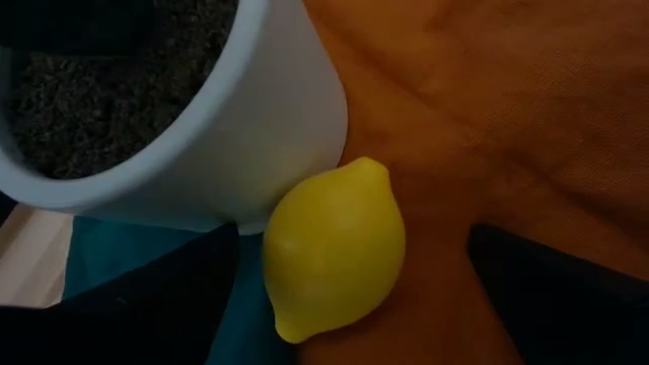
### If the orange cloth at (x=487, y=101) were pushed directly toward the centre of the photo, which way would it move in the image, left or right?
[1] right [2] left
2

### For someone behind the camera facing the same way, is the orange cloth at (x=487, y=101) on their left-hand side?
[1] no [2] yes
1

